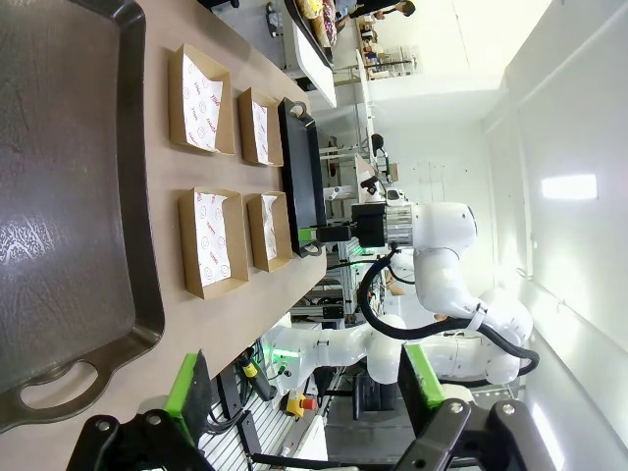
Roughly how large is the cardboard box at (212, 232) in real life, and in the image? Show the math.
Real size ≈ 15.6 cm
Opposite edges: (209, 188), (218, 296)
Apparent size = sqrt((218 - 209)^2 + (296 - 188)^2) = 108 px
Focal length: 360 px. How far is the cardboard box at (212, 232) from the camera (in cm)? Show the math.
Distance = focal length * real size / apparent size = 360 * 15.6 / 108 = 52.0 cm
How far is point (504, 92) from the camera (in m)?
3.725
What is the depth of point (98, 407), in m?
0.270
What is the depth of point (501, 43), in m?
3.434
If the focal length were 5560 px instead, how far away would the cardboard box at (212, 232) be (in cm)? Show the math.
Distance = focal length * real size / apparent size = 5560 * 15.6 / 108 = 803.1 cm
